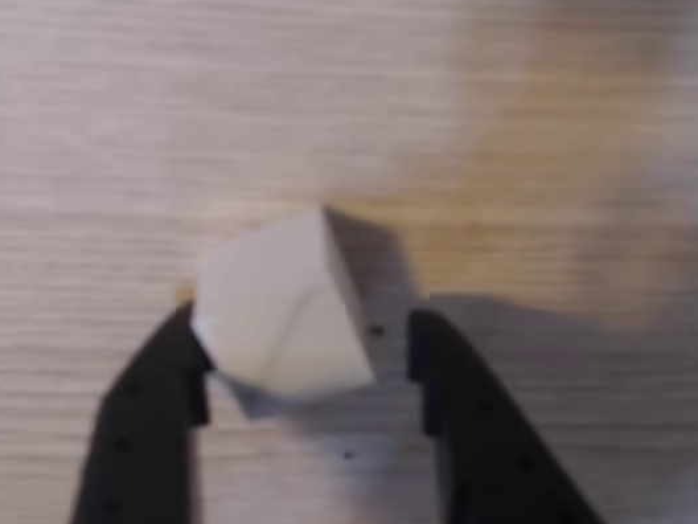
Quick check: how far is the point at [641, 93] from the point at [620, 234]?
A: 1 centimetre
B: 2 centimetres
C: 6 centimetres
D: 4 centimetres
-> D
Camera-to-point at [623, 102] range?
A: 12 centimetres
B: 64 centimetres
C: 37 centimetres
D: 21 centimetres
-> A
What's the depth of the point at [636, 262] in this frame?
A: 13 centimetres
B: 5 centimetres
C: 22 centimetres
D: 8 centimetres
-> A
